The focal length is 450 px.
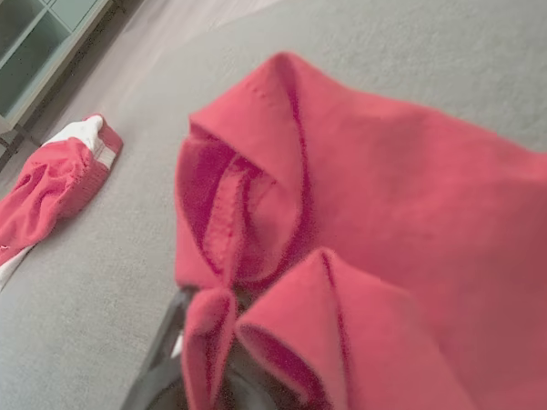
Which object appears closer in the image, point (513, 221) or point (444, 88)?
point (513, 221)

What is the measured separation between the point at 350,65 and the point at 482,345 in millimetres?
206

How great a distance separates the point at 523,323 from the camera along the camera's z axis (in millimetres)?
130

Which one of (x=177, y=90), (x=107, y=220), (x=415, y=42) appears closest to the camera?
(x=415, y=42)

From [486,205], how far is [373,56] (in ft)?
0.551

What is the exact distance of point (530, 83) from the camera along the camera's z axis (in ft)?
0.661

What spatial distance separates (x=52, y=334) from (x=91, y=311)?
0.163ft

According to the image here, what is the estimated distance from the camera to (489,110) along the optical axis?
8.05 inches

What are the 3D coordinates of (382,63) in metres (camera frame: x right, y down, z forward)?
(0.060, -0.078, 0.274)

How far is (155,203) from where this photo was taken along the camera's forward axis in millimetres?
338

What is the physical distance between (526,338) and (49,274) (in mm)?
382

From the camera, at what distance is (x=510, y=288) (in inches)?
5.26

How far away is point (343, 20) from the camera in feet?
1.132

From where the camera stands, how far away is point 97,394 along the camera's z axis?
24.9cm

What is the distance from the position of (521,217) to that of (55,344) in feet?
1.017

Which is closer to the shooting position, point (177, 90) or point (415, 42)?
point (415, 42)

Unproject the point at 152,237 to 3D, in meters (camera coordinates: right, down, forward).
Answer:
(-0.086, 0.023, 0.310)

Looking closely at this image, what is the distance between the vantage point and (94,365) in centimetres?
26.8

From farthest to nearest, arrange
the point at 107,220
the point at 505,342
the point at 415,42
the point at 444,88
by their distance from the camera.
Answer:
the point at 107,220 > the point at 415,42 > the point at 444,88 > the point at 505,342

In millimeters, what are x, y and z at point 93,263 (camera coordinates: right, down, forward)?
(-146, 46, 345)

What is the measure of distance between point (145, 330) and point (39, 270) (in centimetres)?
21.5

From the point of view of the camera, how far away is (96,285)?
0.320 meters

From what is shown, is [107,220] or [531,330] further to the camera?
[107,220]
